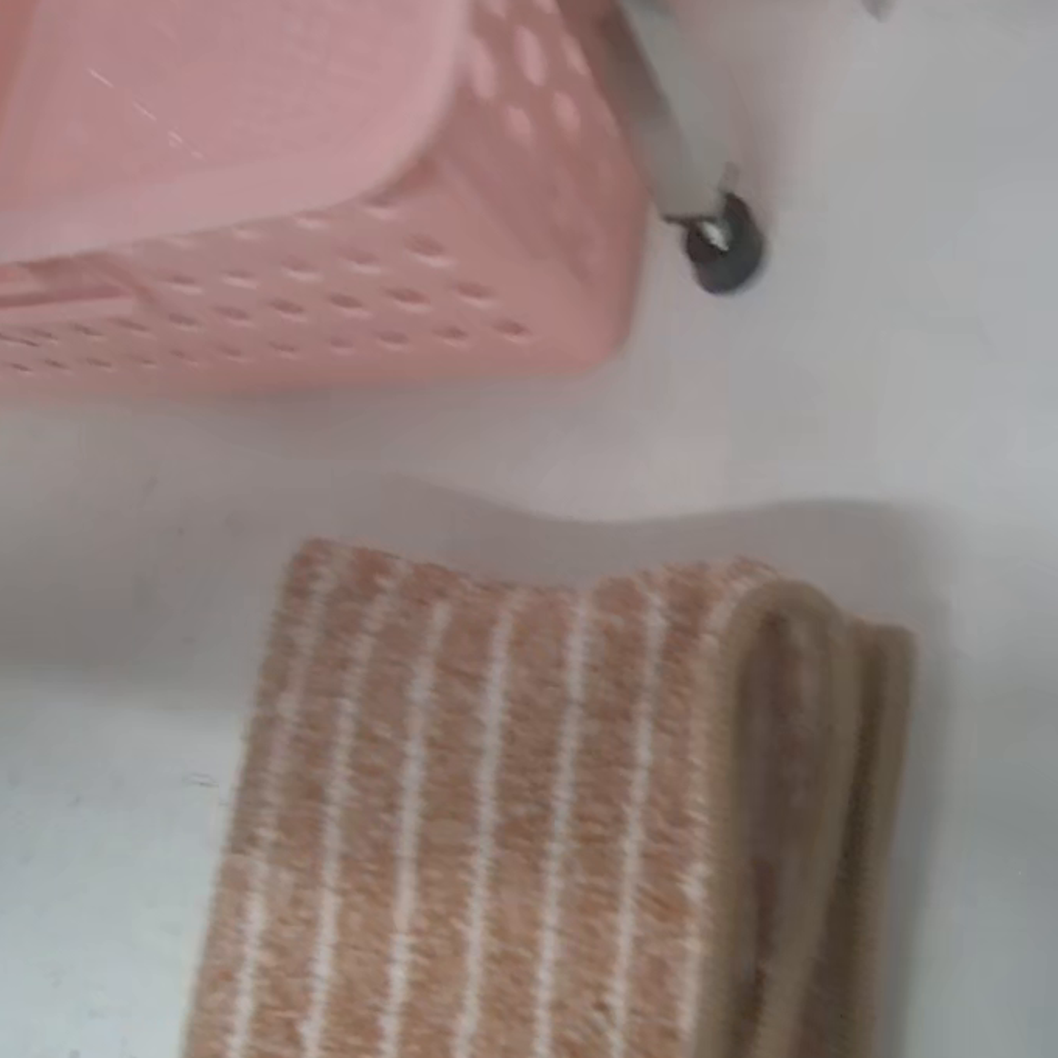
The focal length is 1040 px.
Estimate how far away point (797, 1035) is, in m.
0.156
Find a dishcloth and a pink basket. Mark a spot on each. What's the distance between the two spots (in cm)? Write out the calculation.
Dishcloth: pixel (547, 900), depth ≈ 17.0 cm
Pink basket: pixel (123, 97), depth ≈ 30.4 cm
Gap in the image plane ≈ 21.5 cm
Depth gap = 30.4 − 17.0 = 13.4 cm
Distance = √(gap in the image plane² + depth gap²) = √(21.5² + 13.4²) = 25.3 cm
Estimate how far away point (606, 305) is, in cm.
20.6
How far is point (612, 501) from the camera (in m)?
0.205
